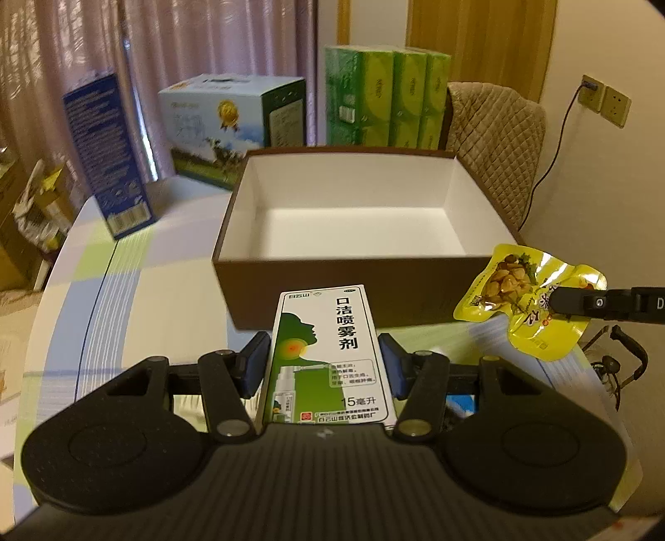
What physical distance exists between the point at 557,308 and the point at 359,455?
7.31 inches

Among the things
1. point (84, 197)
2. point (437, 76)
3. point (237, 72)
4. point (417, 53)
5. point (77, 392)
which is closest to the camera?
point (77, 392)

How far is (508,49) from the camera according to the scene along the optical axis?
1.849 ft

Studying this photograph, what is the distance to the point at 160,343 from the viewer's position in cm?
33.7

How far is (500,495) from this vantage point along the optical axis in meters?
0.036

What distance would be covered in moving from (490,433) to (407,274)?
0.810ft

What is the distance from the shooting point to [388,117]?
1.616ft

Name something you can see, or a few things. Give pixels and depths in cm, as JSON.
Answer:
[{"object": "yellow snack pouch", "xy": [528, 300], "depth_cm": 18.3}, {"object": "checked tablecloth", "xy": [125, 291], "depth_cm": 38.8}, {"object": "open brown box", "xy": [409, 288], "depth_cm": 31.1}, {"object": "blue carton", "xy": [110, 154], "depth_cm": 37.0}, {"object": "green-and-white mouth spray carton", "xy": [326, 358], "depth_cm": 12.0}, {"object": "milk case", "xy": [233, 125], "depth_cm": 45.1}]

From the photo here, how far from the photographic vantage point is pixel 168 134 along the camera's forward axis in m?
0.539

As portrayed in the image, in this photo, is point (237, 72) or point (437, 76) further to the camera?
point (237, 72)

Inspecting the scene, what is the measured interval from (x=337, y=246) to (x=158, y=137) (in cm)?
124.5

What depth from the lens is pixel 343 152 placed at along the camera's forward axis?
45.3 cm

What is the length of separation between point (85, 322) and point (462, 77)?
911mm

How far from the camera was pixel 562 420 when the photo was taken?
1.97 inches

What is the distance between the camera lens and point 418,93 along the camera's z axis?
0.491 meters

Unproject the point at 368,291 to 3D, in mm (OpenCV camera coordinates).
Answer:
(43, 27, 310)

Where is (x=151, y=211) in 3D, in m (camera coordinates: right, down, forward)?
(-0.307, -0.094, 0.480)

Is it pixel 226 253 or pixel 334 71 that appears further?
pixel 334 71
